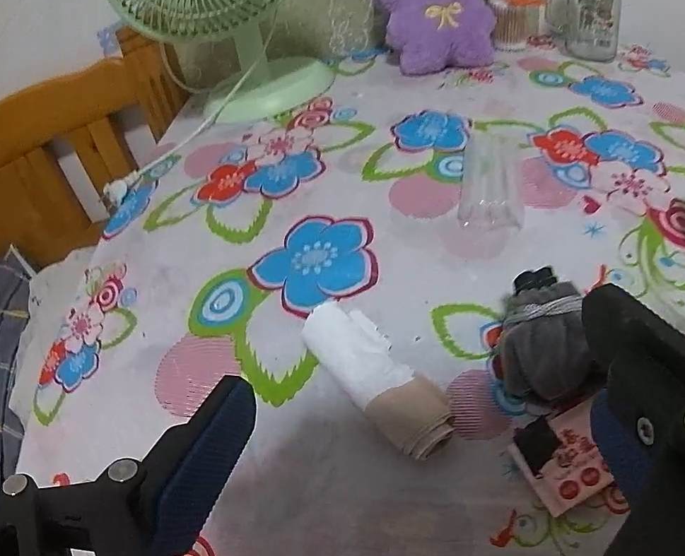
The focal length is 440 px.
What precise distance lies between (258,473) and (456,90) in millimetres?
416

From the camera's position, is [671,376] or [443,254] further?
[443,254]

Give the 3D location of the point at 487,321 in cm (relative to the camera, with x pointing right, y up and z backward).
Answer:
(7.7, -2.4, -22.4)

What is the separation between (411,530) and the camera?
16.0 cm

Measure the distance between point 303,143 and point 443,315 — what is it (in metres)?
0.246

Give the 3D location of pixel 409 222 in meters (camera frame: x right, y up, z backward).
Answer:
(0.045, 0.037, -0.291)

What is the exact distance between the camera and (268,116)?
46.6cm

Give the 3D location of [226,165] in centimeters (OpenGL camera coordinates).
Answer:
(-11.5, 10.7, -40.4)

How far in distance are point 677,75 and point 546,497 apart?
566mm

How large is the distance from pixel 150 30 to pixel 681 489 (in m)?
0.491

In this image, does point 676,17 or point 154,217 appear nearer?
point 154,217

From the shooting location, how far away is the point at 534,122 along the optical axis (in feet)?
1.174

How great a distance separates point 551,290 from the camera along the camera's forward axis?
18.6cm

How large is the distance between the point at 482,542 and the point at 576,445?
0.191 ft

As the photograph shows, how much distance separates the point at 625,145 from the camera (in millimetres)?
309

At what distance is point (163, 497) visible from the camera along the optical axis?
74 mm

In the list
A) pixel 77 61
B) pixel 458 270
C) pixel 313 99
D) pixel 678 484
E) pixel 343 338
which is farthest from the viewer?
pixel 77 61

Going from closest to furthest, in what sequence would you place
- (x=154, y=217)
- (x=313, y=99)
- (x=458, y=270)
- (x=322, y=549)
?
1. (x=322, y=549)
2. (x=458, y=270)
3. (x=154, y=217)
4. (x=313, y=99)

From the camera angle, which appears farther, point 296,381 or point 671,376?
point 296,381

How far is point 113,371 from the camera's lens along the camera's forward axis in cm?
25.3

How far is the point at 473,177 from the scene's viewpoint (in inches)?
11.75

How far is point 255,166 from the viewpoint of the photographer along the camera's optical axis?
0.391 meters

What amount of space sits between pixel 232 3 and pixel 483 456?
422mm
